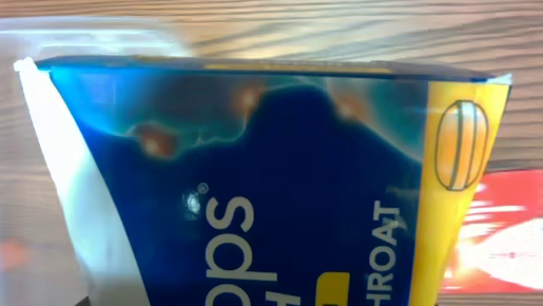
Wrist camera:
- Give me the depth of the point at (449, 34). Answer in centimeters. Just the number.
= 25.5
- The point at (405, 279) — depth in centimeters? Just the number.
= 5.8
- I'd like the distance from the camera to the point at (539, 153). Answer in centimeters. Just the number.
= 26.1
